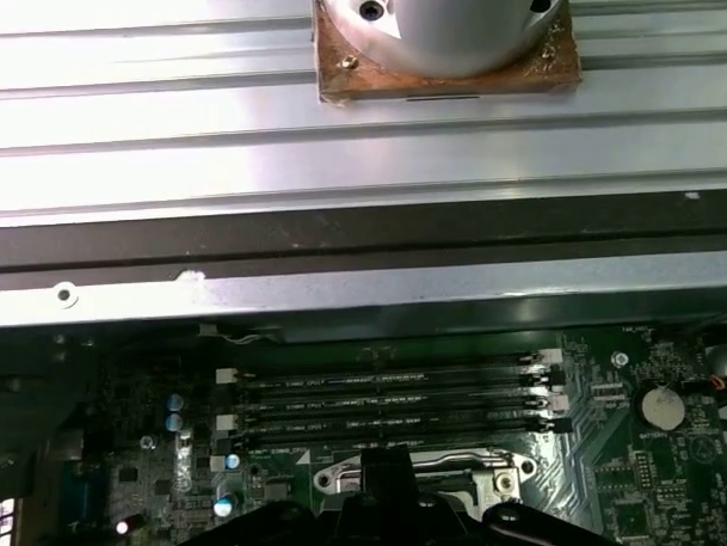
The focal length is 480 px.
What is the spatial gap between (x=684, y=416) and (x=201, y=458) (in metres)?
0.226

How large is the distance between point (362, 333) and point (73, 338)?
0.383 feet

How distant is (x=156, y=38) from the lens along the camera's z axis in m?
0.296

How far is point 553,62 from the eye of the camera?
284 mm

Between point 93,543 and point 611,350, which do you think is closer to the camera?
point 93,543

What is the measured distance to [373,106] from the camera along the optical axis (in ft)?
0.942

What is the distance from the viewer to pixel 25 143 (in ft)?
0.910

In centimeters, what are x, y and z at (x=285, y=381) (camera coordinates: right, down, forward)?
(-3.7, 5.2, 22.4)

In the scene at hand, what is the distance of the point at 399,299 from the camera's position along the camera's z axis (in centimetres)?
8.5

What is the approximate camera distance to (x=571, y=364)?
229 mm

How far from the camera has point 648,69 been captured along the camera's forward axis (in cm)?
29.5

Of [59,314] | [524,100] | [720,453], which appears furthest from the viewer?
[524,100]

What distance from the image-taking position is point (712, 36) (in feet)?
0.987

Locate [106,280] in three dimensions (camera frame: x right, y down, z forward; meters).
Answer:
(-0.046, 0.001, 0.085)

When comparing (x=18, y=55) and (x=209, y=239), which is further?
(x=18, y=55)

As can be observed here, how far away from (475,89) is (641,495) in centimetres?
23.2

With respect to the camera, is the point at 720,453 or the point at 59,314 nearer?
the point at 59,314

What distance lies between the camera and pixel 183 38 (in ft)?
0.974

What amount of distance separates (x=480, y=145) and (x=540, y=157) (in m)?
0.036

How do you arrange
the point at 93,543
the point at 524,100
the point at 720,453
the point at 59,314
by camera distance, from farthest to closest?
the point at 524,100, the point at 720,453, the point at 93,543, the point at 59,314

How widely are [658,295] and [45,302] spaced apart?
0.373ft

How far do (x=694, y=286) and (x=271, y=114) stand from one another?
251mm

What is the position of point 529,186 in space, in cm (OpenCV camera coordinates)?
(9.6, -5.0, 27.7)
